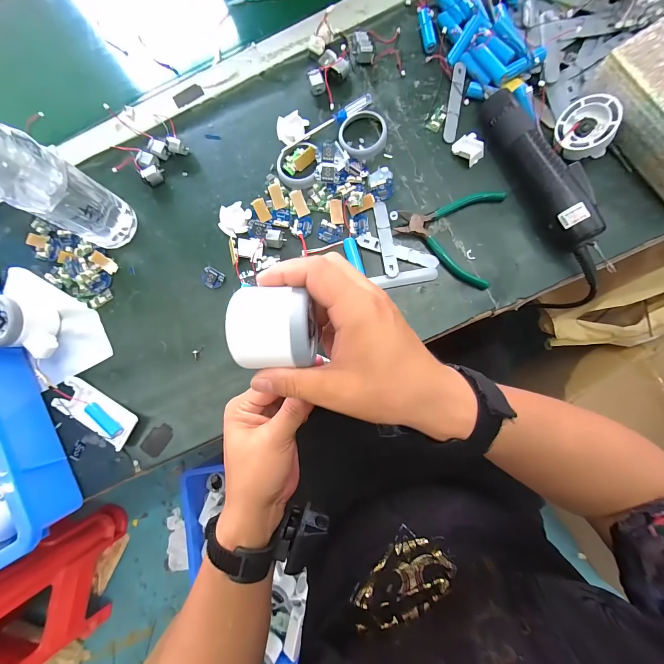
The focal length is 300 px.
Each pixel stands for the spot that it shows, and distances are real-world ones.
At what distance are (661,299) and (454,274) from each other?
1.879 feet

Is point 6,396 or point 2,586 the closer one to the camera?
point 6,396

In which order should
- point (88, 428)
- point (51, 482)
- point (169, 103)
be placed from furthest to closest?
point (169, 103)
point (88, 428)
point (51, 482)

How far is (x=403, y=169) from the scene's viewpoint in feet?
1.195

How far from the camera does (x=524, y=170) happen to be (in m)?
0.330

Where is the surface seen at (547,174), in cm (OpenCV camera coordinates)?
(22.2, -16.3, 31.4)

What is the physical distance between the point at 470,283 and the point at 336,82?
299 mm

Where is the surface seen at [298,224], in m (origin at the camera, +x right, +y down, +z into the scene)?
(-0.040, -0.130, 0.371)

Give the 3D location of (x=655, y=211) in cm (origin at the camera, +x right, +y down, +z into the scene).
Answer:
(34.9, -13.0, 32.9)

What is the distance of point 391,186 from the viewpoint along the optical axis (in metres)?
0.360

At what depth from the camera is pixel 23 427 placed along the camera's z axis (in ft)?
1.083

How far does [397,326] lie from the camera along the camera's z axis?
20.1cm

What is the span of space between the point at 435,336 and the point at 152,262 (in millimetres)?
360

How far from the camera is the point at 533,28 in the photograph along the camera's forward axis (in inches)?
14.13

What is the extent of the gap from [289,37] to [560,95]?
341 millimetres

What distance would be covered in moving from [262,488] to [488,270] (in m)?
0.317

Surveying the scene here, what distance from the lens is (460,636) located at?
214 millimetres

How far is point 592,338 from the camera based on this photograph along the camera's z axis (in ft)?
2.025

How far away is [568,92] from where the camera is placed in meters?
0.345

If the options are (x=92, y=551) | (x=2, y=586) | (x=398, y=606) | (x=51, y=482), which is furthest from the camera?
(x=92, y=551)

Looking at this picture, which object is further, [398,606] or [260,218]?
[260,218]

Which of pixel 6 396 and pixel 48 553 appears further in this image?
pixel 48 553

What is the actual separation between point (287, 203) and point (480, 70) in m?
0.273
